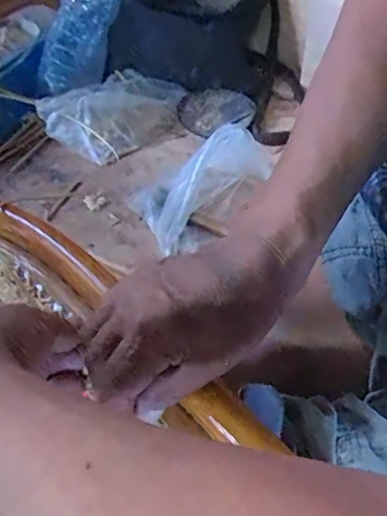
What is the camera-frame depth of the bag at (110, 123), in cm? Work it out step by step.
Edges: (50, 137), (184, 90)
True span across the view: about 18.4 cm
Span in the image = sqrt((184 - 50)^2 + (137 - 90)^2) = 142 px
Focal length: about 530 px
Distance = focal length * true span / span in the image = 530 * 18.4 / 142 = 68.7 cm
